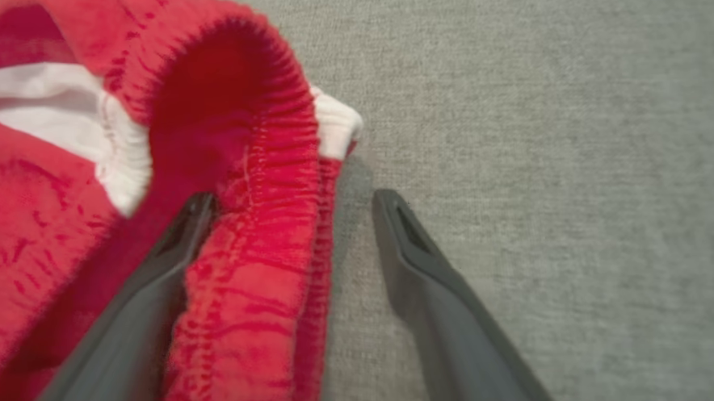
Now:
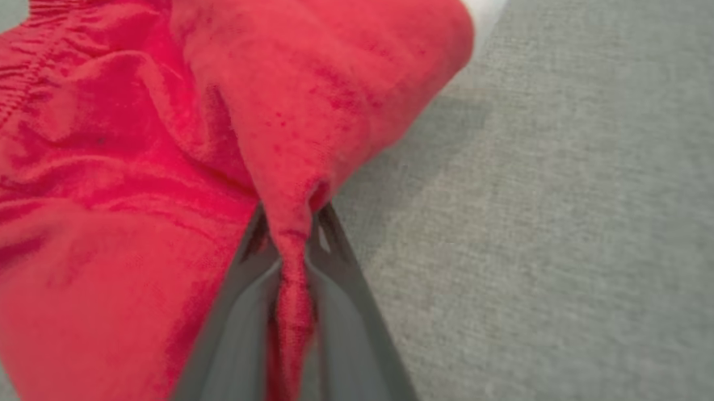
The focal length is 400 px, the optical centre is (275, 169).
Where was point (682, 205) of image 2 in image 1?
[548, 106]
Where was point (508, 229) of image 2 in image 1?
[388, 166]
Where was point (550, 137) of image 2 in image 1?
[417, 72]
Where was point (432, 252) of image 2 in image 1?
hidden
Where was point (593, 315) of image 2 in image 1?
[480, 230]
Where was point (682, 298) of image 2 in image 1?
[564, 193]
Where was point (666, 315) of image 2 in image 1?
[551, 213]
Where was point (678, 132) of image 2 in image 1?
[534, 42]
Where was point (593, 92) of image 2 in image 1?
[451, 23]
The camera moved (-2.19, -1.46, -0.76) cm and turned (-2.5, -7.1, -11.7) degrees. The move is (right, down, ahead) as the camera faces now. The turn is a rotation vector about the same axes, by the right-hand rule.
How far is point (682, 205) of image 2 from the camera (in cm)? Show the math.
In image 1: (548, 106)
Lens distortion: too large to triangulate
Estimated depth ~ 10.4 cm
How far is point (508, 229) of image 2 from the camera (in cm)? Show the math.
In image 1: (388, 166)
Lens distortion: small
Without the rotation = (388, 166) rotated by (2.5, 7.1, 11.7) degrees = (443, 177)
Parallax in x = 443 - 508 = -65 px
Pixels from centre = 443 - 275 = 168 px
Depth = (focal length * move right - pixels from centre * move ahead) / parallax = (400 * (-2.19) - 168 * (-0.76)) / (-65) = (-876 - (-127.68)) / (-65) = -748.32 / (-65) = 11.5 cm
